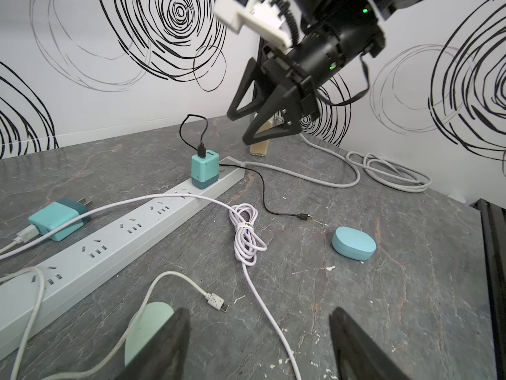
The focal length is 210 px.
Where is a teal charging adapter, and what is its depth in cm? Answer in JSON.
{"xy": [63, 210], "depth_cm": 27.1}
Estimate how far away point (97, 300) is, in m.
0.22
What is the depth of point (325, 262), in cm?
30.4
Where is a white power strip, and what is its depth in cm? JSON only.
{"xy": [77, 269], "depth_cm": 21.0}
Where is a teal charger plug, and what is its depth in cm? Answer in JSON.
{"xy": [204, 165], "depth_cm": 31.3}
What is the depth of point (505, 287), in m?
0.30
